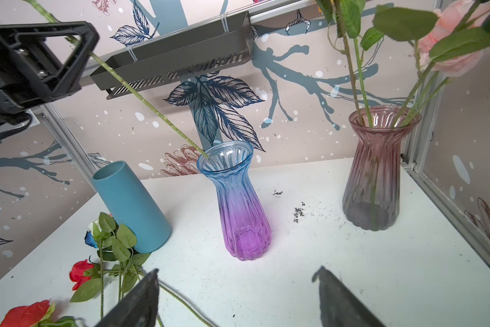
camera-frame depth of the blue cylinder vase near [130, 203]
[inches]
roughly 16.6in
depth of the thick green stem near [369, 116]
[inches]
roughly 13.4in
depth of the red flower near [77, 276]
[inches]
roughly 17.0in
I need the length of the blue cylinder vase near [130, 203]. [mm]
roughly 221mm
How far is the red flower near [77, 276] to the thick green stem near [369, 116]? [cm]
roughly 67.7cm
